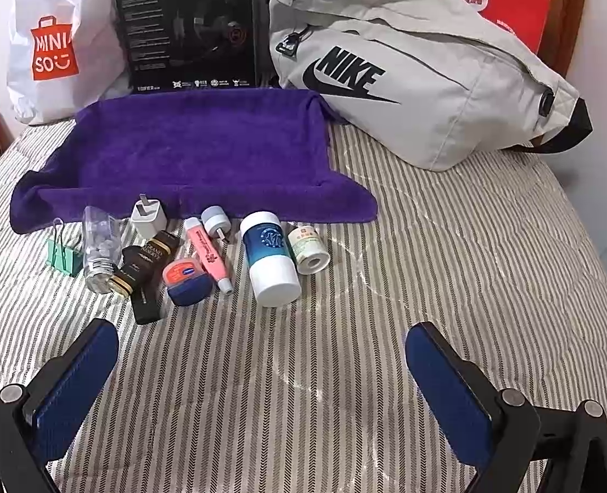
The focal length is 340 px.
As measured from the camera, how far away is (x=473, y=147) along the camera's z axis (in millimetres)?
368

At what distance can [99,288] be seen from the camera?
0.824 feet

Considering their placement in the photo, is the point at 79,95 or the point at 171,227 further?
the point at 79,95

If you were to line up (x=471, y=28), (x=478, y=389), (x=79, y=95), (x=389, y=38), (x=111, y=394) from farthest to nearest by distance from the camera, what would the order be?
(x=79, y=95), (x=389, y=38), (x=471, y=28), (x=111, y=394), (x=478, y=389)

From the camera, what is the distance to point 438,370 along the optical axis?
0.300 feet

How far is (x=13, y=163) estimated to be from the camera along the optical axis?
368 millimetres

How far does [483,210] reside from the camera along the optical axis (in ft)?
1.157

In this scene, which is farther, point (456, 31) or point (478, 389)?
point (456, 31)

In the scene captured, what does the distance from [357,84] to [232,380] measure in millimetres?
342

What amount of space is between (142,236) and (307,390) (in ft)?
0.675

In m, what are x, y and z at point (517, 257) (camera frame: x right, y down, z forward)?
(0.233, 0.015, 0.313)

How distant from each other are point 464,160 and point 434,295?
228 millimetres

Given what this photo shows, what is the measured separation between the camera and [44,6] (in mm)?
282

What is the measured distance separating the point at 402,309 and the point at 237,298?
137 millimetres

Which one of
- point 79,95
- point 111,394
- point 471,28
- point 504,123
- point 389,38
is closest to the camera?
point 111,394

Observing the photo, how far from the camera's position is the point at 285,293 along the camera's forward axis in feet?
0.837

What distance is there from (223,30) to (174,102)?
13.0cm

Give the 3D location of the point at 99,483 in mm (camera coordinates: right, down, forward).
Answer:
(-135, 172, 160)

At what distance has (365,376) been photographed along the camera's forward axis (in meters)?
0.233

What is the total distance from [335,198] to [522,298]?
8.49 inches

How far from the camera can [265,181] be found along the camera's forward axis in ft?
1.151

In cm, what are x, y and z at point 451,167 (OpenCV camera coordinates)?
(19.0, -9.6, 39.3)
